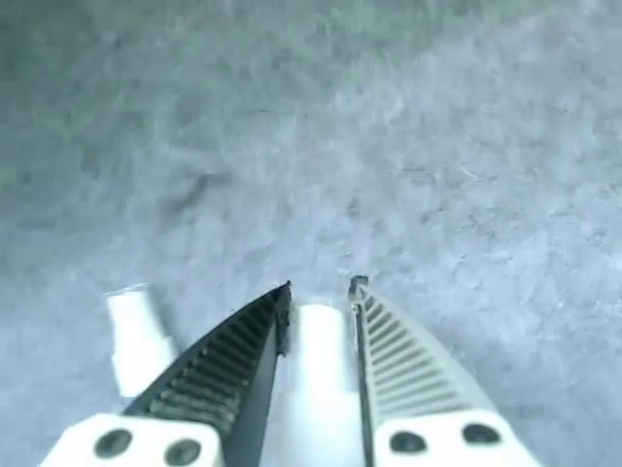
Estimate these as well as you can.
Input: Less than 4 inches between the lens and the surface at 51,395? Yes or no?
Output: No
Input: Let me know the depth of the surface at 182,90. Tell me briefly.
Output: Depth: 6.3 inches.
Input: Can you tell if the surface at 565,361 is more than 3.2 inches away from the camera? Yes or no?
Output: Yes
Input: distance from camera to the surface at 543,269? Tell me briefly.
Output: Depth: 5.8 inches.
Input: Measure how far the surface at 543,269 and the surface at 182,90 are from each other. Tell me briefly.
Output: Close to 5.5 inches.
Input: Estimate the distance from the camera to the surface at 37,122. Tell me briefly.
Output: The surface at 37,122 sits about 6.8 inches away.
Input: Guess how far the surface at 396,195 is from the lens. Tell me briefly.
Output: 6.0 inches, roughly.
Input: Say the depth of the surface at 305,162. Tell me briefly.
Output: Estimated at 6.2 inches.
